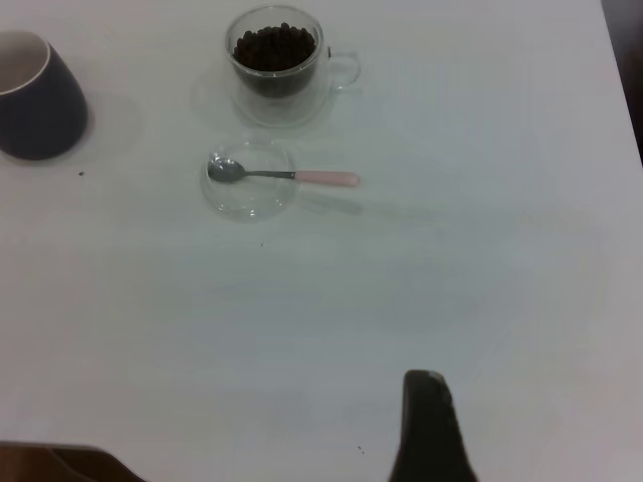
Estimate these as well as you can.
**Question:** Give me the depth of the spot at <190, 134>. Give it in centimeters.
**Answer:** 56.3

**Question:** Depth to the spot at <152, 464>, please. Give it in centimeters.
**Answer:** 43.1

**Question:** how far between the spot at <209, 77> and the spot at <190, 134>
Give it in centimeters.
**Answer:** 6.8

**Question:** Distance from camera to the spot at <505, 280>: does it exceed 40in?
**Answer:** No

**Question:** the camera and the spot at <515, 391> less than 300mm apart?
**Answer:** No

